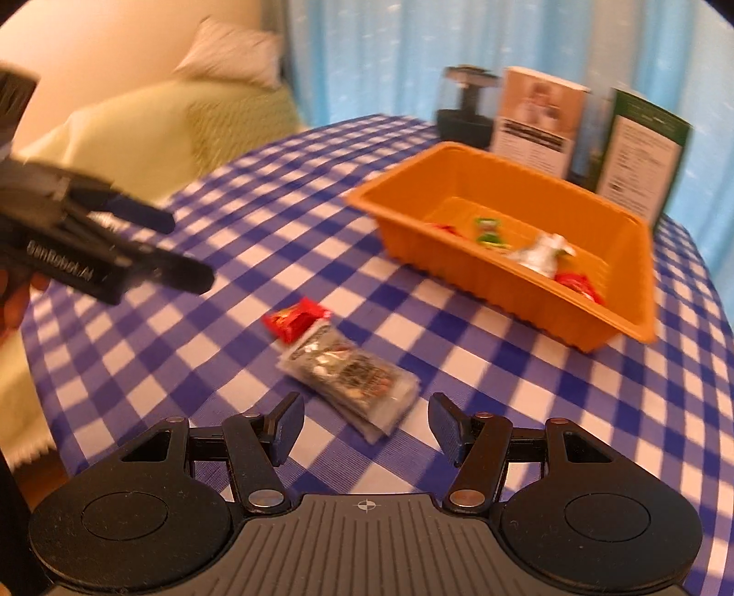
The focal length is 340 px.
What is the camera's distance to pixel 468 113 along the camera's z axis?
1.813ft

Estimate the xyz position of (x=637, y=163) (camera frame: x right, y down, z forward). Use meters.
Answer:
(0.361, -0.204, 0.314)

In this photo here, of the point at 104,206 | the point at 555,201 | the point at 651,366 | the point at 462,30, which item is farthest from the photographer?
the point at 462,30

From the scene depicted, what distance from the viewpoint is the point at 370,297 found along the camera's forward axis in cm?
28.8

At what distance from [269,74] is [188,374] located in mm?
1406

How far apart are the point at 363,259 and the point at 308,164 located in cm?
25.8

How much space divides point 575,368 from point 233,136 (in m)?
1.282

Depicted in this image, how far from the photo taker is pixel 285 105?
3.874 feet

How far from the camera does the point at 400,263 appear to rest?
0.321 meters

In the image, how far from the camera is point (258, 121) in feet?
3.643

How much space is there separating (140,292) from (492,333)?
328 millimetres

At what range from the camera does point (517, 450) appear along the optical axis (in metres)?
0.082

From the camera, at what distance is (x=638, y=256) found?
0.251 metres

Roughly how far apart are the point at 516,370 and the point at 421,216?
8.28 inches

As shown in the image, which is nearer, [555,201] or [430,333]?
[430,333]

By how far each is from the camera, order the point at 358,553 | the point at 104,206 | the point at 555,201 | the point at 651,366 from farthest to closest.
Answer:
the point at 555,201, the point at 651,366, the point at 104,206, the point at 358,553

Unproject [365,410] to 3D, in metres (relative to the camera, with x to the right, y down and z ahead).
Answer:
(0.000, 0.054, 0.194)

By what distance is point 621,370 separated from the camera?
232 millimetres

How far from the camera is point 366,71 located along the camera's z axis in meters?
1.007

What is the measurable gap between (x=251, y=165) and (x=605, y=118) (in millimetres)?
533

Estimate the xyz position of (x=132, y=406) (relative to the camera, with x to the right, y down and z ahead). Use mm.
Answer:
(-171, 65, 203)

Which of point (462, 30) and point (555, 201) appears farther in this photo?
point (462, 30)

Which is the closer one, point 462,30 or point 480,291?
point 480,291
